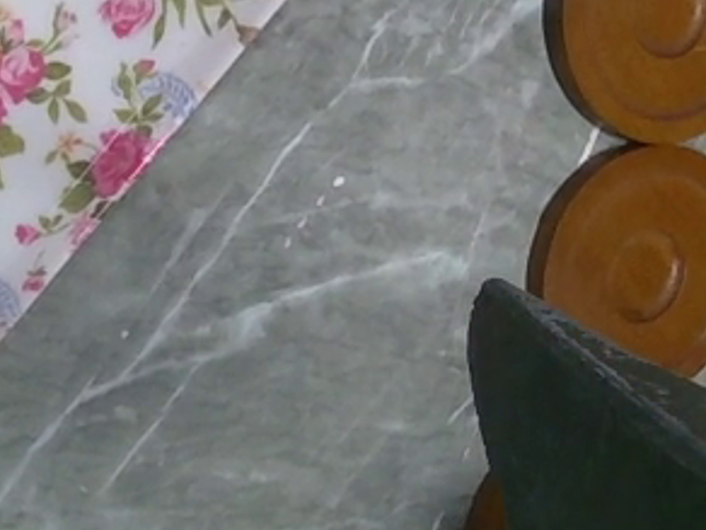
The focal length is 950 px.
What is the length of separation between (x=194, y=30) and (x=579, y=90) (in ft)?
0.512

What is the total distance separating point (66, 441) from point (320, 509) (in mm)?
106

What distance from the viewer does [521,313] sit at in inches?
5.02

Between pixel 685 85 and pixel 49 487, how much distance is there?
29.2cm

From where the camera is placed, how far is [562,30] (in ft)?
1.203

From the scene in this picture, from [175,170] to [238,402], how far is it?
0.298ft

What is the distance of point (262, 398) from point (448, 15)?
0.520 feet

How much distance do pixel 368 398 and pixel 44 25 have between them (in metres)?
0.187

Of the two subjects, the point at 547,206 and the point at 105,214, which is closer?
the point at 105,214

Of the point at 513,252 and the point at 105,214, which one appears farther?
the point at 513,252

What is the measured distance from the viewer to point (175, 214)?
1.067ft

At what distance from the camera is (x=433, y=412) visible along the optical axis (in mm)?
393

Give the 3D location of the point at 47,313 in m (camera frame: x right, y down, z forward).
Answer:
(-0.104, 0.017, 0.314)

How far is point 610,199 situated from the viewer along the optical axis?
39.7cm

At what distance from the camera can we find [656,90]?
393 millimetres

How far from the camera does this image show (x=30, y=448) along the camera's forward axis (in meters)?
0.322

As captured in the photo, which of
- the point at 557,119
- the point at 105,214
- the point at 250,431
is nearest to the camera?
the point at 105,214

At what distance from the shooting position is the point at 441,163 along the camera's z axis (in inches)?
14.48

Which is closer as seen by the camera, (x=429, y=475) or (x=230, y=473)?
(x=230, y=473)

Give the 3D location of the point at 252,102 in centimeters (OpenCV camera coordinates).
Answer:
(-3.5, -5.7, 32.9)

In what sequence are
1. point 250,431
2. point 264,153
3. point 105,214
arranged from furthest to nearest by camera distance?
point 250,431
point 264,153
point 105,214

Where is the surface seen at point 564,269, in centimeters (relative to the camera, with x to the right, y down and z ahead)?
(8.4, 0.1, 39.5)

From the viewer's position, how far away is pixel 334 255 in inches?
14.04
